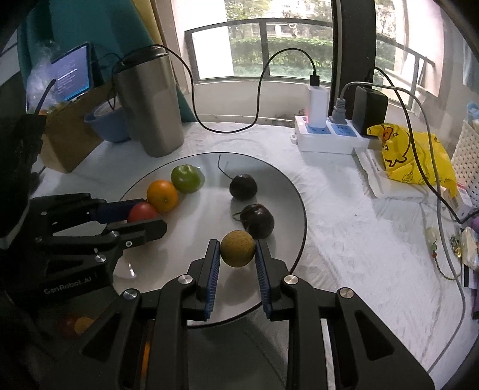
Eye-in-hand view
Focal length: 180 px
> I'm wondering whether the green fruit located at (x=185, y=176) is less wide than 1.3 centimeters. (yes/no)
no
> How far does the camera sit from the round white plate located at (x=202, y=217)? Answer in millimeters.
It's roughly 173 millimeters from the lens.
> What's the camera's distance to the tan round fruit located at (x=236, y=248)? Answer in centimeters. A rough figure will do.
Depth: 11 centimeters.
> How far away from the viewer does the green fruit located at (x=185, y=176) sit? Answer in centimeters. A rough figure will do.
I'd say 18 centimeters.
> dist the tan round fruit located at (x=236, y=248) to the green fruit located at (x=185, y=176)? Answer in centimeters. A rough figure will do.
Approximately 10 centimeters.
